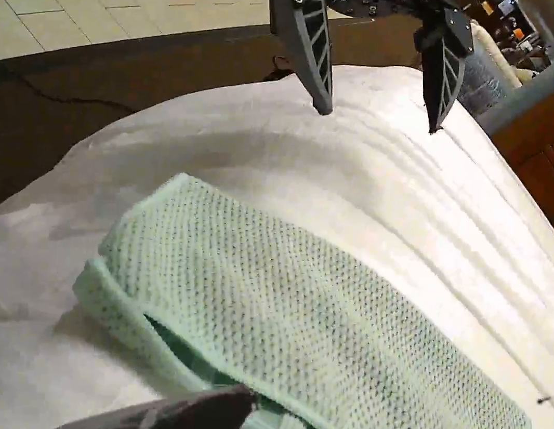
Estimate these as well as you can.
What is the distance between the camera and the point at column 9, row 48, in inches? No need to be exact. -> It's about 51 in away.
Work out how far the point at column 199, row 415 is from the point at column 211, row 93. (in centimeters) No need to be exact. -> About 63 cm.
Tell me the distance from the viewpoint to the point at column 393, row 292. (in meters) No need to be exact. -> It's roughly 0.30 m from the lens.
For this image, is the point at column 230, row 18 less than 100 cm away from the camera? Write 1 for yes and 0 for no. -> 0
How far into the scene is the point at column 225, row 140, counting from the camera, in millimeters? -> That's 445 mm.
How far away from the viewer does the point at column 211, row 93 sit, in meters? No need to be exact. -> It's roughly 0.69 m from the lens.
